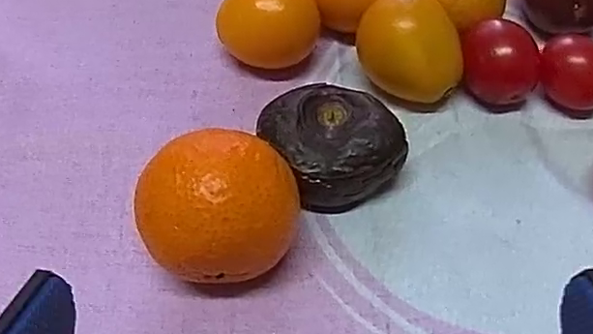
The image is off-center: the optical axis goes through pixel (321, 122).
in camera coordinates (x right, y down, z forward), what is the position of the tangerine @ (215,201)? use meters.
(-0.025, 0.022, 0.145)
